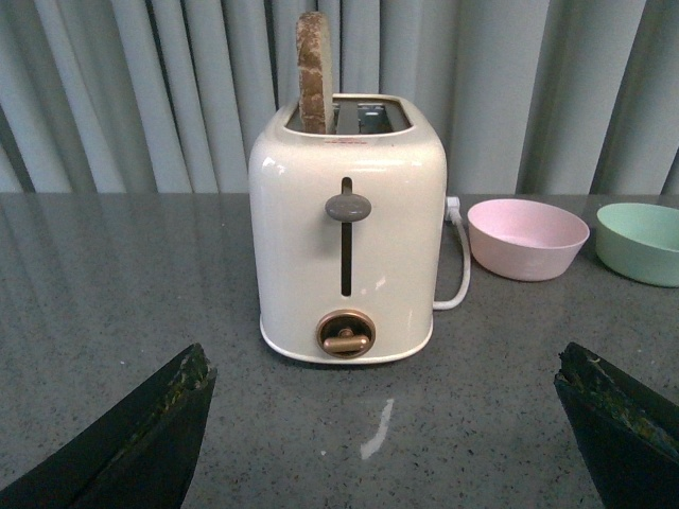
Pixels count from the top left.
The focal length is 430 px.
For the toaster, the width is 12 cm.
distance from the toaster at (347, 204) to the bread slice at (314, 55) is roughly 13 cm
